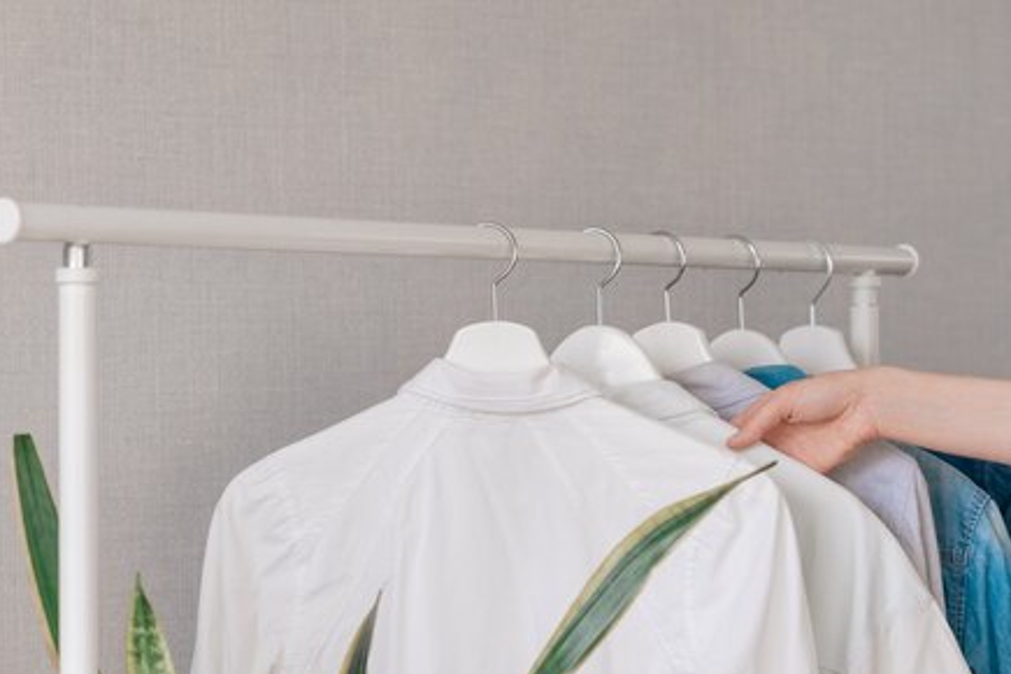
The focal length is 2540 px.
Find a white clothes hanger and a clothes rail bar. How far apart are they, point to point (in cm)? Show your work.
White clothes hanger: at (605, 342), depth ~ 214.5 cm
Clothes rail bar: at (407, 240), depth ~ 198.1 cm
Offset in the image plane ~ 17.6 cm
Depth offset = 214.5 - 198.1 = 16.4 cm
Distance = sqrt(offset in the image plane**2 + depth offset**2) = sqrt(17.6**2 + 16.4**2) = 24.1 cm
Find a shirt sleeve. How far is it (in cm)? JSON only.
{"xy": [240, 621], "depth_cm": 204.3}
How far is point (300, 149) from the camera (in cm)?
241.8
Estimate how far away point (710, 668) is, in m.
1.982
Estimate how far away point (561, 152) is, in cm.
260.3
